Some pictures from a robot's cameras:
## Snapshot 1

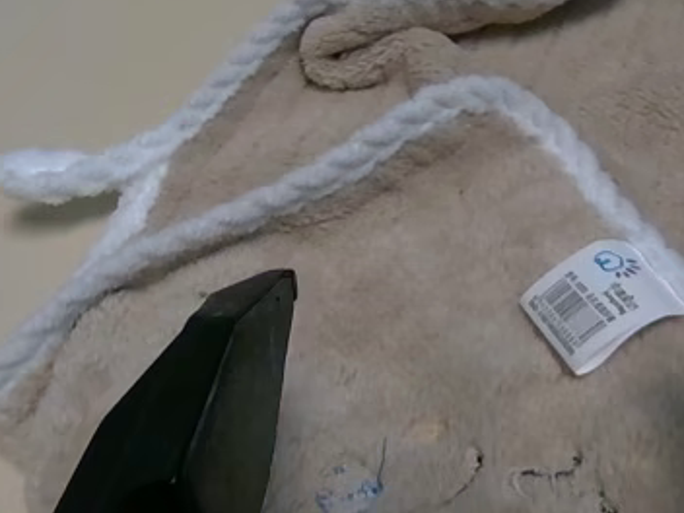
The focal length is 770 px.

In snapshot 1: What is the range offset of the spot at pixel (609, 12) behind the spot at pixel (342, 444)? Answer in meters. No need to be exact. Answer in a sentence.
The spot at pixel (609, 12) is 0.08 m farther back.
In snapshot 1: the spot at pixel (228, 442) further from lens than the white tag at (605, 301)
no
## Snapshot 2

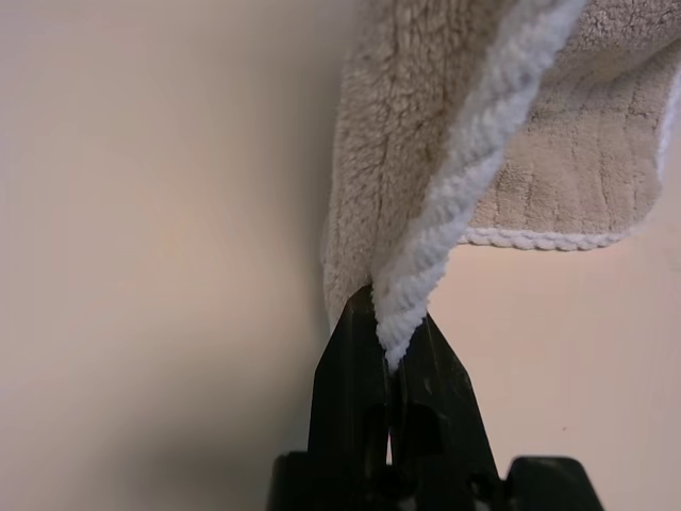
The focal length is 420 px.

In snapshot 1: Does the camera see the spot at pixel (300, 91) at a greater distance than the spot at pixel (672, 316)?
yes
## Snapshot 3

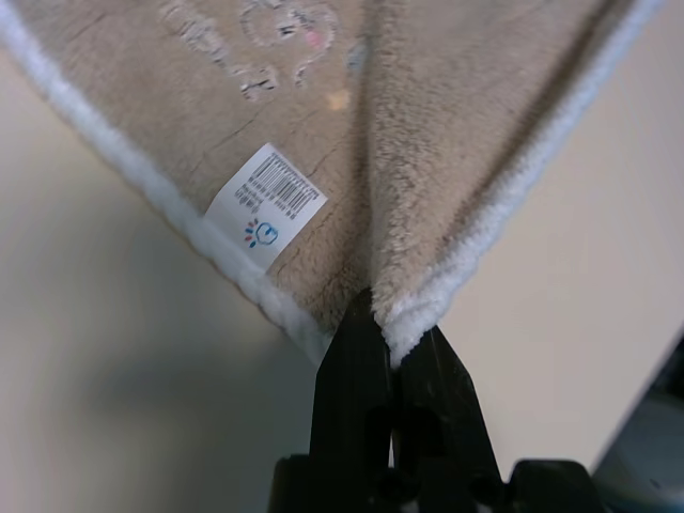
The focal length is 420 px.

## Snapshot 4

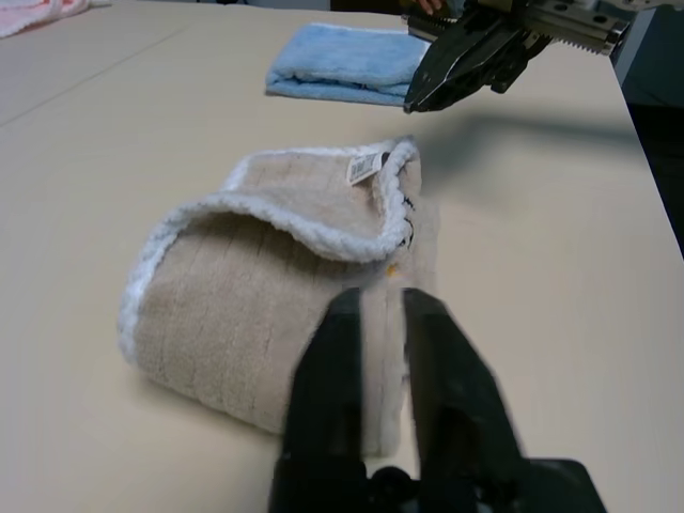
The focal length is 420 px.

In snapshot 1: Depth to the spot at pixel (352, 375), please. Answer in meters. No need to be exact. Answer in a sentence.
It's 0.17 m away.
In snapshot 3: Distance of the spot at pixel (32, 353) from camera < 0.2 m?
yes
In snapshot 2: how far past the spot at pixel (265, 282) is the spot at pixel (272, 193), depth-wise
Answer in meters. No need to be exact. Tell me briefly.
Just about 0.03 m.
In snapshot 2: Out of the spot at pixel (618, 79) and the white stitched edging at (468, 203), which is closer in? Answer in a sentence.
The white stitched edging at (468, 203) sits closer.
